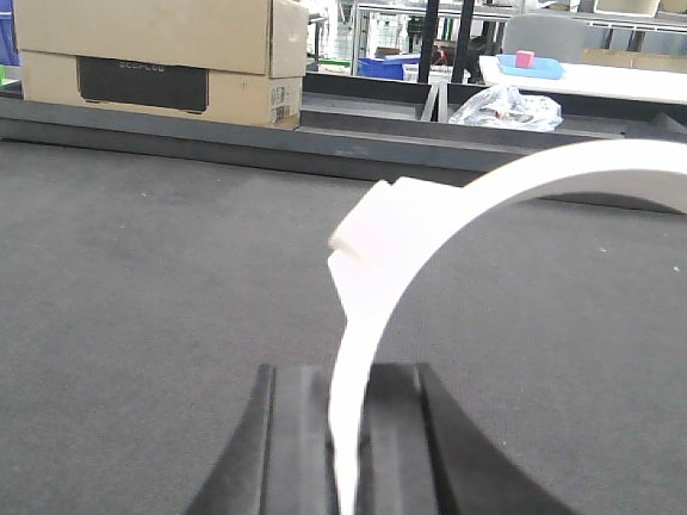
Tell me by how much the spot at (32, 143) is farther from the camera than the spot at (422, 306). Roughly is fine. Use a full sentence.
The extra depth of the spot at (32, 143) over the spot at (422, 306) is 0.44m.
How much distance lies between the spot at (569, 208) and the spot at (451, 496), point to point? Roughly is fine. Use a full sentence.
The actual distance between the spot at (569, 208) and the spot at (451, 496) is close to 0.98m.
Relative to the camera, is the spot at (569, 208) farther off than the spot at (451, 496)? True or false?
true
distance from camera to the spot at (0, 491)? Roughly is fine. Use a full sentence.
The estimated depth of the spot at (0, 491) from the camera is 0.44m.
